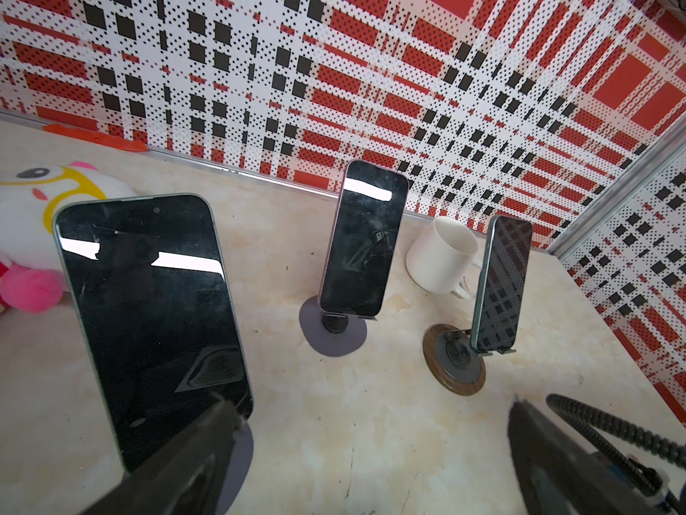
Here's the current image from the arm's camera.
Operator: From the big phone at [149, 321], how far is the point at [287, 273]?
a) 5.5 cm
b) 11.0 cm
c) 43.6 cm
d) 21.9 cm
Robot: d) 21.9 cm
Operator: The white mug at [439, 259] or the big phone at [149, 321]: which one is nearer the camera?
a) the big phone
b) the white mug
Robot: a) the big phone
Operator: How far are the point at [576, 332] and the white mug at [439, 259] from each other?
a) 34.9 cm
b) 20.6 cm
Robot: a) 34.9 cm
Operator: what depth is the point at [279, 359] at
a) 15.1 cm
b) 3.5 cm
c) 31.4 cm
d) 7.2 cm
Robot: c) 31.4 cm
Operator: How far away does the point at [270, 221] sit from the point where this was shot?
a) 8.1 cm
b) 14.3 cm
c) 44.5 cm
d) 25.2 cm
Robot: c) 44.5 cm
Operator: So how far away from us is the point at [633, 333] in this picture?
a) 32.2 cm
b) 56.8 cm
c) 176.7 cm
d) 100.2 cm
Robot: b) 56.8 cm
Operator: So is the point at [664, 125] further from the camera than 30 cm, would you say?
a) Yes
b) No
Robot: a) Yes
